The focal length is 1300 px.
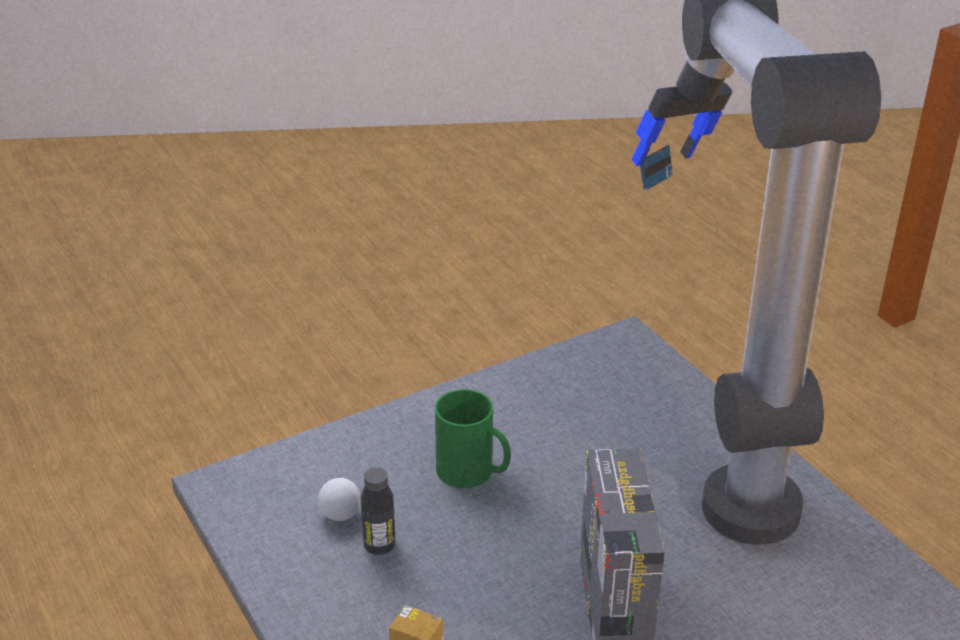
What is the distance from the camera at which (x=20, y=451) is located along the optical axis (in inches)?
113.37

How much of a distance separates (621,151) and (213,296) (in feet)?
4.563

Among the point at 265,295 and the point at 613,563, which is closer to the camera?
the point at 613,563

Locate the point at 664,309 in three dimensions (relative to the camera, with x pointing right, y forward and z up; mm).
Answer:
(473, 3341, 27)

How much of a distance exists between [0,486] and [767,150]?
246.5 cm

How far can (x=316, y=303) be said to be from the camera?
3.357 meters

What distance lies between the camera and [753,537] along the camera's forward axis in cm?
169.8

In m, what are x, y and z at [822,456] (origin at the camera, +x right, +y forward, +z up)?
(0.756, 2.876, -0.301)

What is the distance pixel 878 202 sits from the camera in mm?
3793

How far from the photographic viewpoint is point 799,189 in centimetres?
144.5

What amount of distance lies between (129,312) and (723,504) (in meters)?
2.026

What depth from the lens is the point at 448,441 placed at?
5.757 ft

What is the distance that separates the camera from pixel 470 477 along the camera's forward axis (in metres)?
1.785

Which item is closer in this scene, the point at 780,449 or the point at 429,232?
the point at 780,449

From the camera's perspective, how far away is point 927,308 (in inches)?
131.85

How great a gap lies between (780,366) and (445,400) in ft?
1.533

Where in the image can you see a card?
[656,168]

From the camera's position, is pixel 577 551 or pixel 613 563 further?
pixel 577 551

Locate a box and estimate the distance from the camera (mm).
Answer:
[620, 547], 1445 mm
